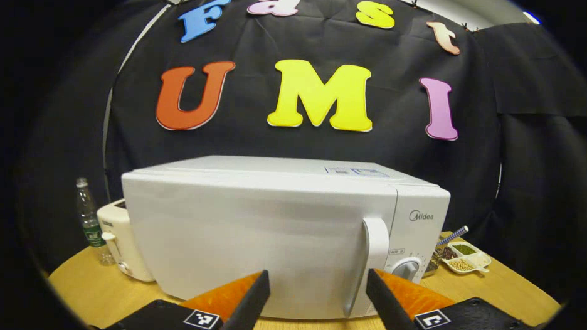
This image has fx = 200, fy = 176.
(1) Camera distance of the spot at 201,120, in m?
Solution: roughly 0.587 m
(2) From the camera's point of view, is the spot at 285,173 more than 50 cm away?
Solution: no
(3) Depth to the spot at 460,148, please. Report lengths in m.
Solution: roughly 0.565 m
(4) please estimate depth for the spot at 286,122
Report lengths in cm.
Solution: roughly 59.5 cm
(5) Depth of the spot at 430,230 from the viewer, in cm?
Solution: roughly 16.7 cm
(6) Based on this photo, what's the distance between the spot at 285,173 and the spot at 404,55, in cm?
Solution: roughly 75.9 cm
